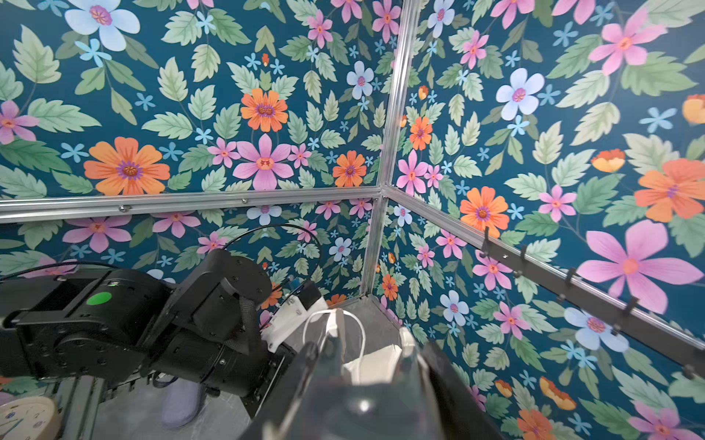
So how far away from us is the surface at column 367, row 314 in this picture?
The depth is 0.847 meters.

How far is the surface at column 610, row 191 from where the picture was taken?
I'd say 0.400 meters.

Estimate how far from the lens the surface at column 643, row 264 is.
Looks like 0.381 meters.

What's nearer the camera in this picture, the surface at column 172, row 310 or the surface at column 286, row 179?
The surface at column 172, row 310 is the nearer one.

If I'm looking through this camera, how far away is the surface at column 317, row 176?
Maybe 0.696 meters.

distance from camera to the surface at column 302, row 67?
Estimated at 0.578 meters.

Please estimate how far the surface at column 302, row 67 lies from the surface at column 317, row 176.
About 0.251 meters apart.

